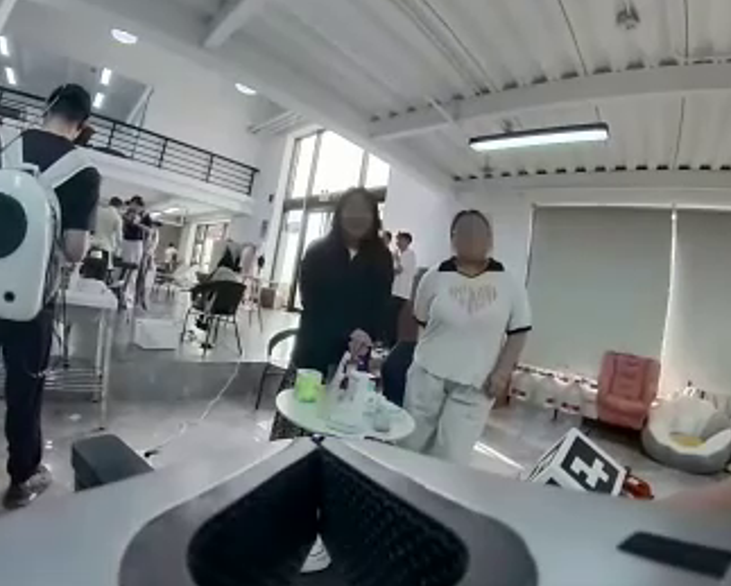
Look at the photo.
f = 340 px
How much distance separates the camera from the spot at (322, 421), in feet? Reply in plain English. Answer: The spot at (322, 421) is at a depth of 3.4 ft.
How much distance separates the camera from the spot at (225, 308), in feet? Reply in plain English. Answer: The spot at (225, 308) is at a depth of 9.0 ft.
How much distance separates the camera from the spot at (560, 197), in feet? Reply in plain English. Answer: The spot at (560, 197) is at a depth of 12.7 ft.
